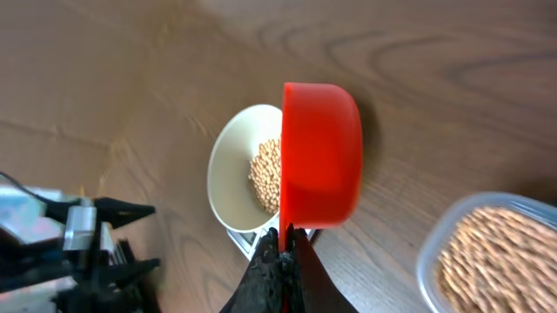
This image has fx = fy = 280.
- What's the depth to the point at (468, 29)? Measure in cm. Answer in JSON.
- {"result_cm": 32.5}
- How far into the scene is the point at (516, 290), counting from the camera? Measure in cm. Answer in JSON.
- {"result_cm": 21.2}
- Give me the depth of the point at (465, 249). Measure in cm. Answer in JSON.
- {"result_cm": 23.4}
- How far back is the point at (285, 57) relative to the point at (339, 260), as seen by the camera? Measure in cm. Answer in JSON.
- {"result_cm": 15.9}
- How far does the point at (420, 52) lie from the point of view of this shot? Measure in cm. Answer in JSON.
- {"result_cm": 35.6}
